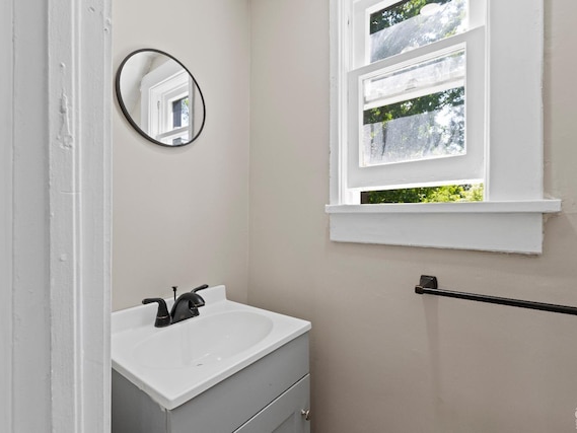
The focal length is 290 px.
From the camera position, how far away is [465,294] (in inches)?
32.6

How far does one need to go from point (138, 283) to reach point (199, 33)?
3.45ft

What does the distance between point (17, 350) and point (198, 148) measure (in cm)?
108

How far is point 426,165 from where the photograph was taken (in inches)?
38.6

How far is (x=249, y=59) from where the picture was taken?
1450 mm

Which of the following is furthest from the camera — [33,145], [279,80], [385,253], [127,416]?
[279,80]

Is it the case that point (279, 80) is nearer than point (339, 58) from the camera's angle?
No

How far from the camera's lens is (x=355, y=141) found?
3.71 ft

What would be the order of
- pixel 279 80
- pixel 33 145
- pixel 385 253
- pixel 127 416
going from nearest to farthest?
pixel 33 145, pixel 127 416, pixel 385 253, pixel 279 80

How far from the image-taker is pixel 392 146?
1068mm

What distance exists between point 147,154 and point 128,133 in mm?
93

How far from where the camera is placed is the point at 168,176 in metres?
1.13

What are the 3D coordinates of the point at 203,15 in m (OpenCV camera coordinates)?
(-0.37, -0.87, 1.24)

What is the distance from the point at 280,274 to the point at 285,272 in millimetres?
32

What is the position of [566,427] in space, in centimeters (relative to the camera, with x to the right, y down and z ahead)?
(72, 55, 75)

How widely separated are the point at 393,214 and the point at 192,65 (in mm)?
1014

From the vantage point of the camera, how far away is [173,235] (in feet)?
3.74

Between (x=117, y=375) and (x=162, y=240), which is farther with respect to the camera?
(x=162, y=240)

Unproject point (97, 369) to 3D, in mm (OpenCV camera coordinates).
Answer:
(-198, 159, 299)

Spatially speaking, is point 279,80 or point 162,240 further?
point 279,80

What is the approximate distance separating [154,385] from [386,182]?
934 millimetres

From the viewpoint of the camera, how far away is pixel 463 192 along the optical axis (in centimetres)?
102

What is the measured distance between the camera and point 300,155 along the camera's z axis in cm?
123
